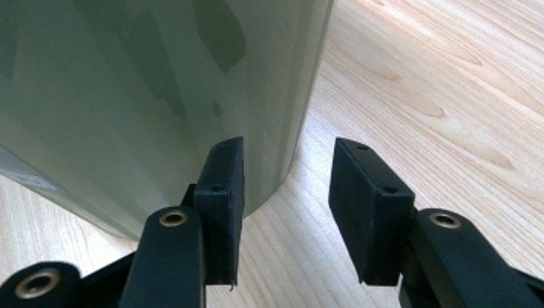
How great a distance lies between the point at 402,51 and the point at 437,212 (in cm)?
22.5

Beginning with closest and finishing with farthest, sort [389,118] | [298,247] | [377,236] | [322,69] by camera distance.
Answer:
[377,236] < [298,247] < [389,118] < [322,69]

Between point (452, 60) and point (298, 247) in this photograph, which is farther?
point (452, 60)

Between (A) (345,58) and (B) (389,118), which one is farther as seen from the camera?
(A) (345,58)

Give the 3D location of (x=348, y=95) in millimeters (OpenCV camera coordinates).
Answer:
(55, -42, 242)

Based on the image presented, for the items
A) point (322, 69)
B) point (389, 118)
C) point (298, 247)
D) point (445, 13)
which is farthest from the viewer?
point (445, 13)

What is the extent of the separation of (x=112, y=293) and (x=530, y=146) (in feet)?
0.821

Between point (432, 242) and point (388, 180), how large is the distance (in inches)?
0.77

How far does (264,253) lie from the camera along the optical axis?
181 mm

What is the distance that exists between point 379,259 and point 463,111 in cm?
19.3

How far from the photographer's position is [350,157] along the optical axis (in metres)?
0.093

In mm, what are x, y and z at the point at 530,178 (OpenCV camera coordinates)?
(153, 15, 205)

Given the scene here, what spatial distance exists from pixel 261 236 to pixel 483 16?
0.887ft

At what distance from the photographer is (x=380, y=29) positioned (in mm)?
283

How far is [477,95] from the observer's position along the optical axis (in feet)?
0.792

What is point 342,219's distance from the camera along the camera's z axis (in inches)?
3.87

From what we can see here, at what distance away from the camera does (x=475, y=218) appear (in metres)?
0.191

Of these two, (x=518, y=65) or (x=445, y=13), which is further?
(x=445, y=13)

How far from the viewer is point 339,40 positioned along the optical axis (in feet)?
0.906

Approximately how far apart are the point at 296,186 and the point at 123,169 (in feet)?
0.375

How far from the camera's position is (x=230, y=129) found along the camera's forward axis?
0.099 metres

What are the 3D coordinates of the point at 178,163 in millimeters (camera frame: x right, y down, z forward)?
(-29, 3, 101)

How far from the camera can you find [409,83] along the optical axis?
248 mm
